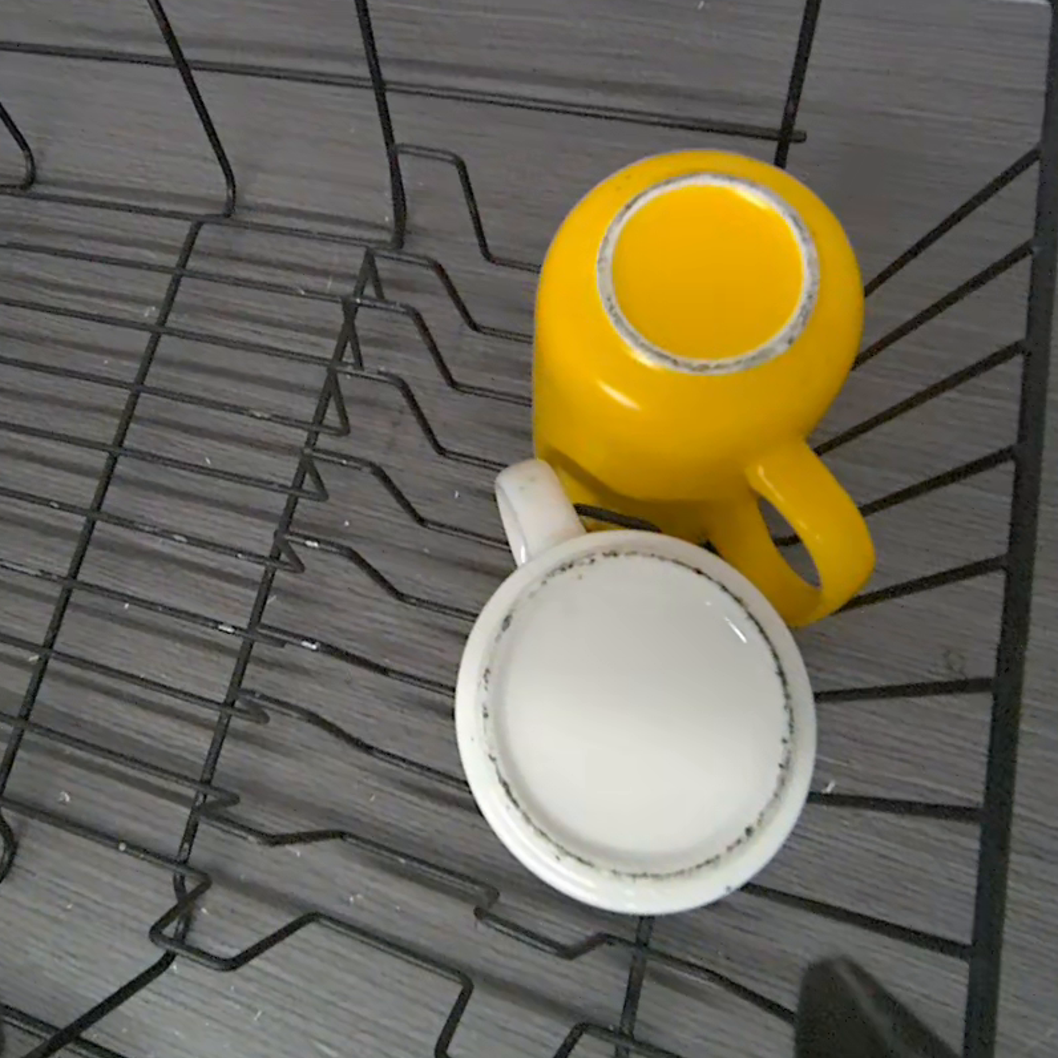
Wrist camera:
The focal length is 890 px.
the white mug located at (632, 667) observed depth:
208 mm
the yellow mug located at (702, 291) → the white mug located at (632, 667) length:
86 mm
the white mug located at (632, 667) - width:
81 mm
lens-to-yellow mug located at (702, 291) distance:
215 mm
